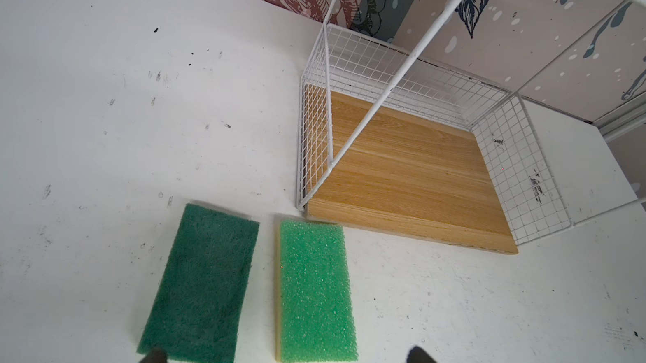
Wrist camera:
Input: If a box is put right beside the light green sponge near (314, 290) on its left-hand side in the picture, is it horizontally closer to the dark green sponge near (201, 285) than the light green sponge near (314, 290) is?
Output: Yes.
Input: Imagine showing someone this image flipped left-to-right; which object would they see farther right, the dark green sponge near (201, 285) or the light green sponge near (314, 290)?
Output: The dark green sponge.
